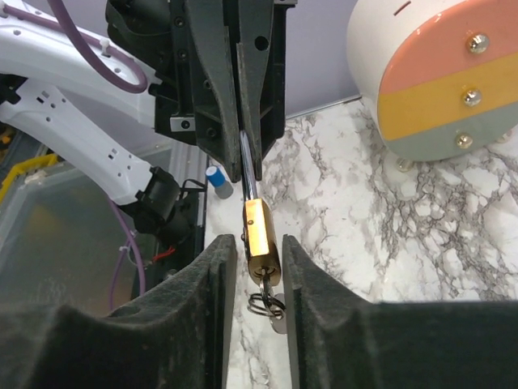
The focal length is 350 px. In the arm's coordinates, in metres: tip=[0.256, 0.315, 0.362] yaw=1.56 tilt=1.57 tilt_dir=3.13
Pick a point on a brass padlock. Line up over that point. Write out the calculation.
Brass padlock: pixel (260, 243)
Going straight down, the gripper lands at: (258, 241)
Error right in the image ≈ 0.005 m
Error up in the image ≈ -0.011 m
Image right, in the arm's axes = (cos(yaw), sin(yaw)) = (cos(1.56), sin(1.56)) = (0.011, 1.000)
Image up, in the arm's axes = (-sin(yaw), cos(yaw)) = (-1.000, 0.011)
Move = error right · image right + error up · image up = 0.005 · (0.011, 1.000) + (-0.011) · (-1.000, 0.011) = (0.011, 0.005) m
Goal = tip + move = (0.256, 0.315) + (0.011, 0.005) = (0.267, 0.320) m
Length of the move = √(0.011² + 0.005²) = 0.012 m
Lined up already (within 0.02 m)? 0.012 < 0.02, so yes
